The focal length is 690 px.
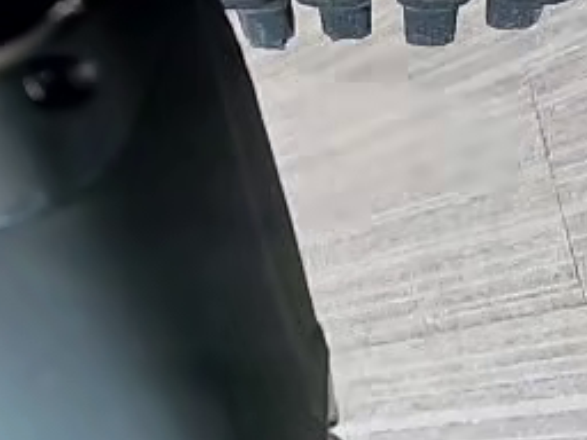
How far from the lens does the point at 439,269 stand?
0.72m

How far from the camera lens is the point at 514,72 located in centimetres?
66.0

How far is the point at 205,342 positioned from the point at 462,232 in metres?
0.67

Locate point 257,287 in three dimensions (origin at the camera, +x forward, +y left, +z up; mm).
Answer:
(62, 3, -6)

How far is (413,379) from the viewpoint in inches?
28.95

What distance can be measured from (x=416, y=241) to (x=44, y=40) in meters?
0.70

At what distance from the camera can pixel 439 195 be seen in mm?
718

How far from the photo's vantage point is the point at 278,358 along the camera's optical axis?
0.211ft

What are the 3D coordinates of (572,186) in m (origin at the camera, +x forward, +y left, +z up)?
(0.622, -0.260, 0.030)

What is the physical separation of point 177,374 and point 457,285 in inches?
26.47

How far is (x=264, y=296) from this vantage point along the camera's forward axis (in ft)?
0.21

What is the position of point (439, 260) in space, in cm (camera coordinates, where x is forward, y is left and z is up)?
(71.7, -15.3, -4.2)

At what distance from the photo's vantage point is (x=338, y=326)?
2.640 feet

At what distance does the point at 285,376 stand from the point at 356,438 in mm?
756

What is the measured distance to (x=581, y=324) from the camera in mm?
616

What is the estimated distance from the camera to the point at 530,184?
0.65m
